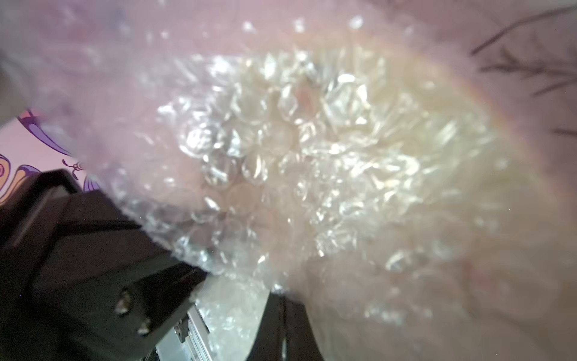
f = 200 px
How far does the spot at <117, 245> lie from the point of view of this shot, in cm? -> approx. 7 cm
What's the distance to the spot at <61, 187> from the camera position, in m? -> approx. 0.09 m
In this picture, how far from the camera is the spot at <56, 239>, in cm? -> approx. 7 cm
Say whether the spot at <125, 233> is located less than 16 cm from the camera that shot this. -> yep
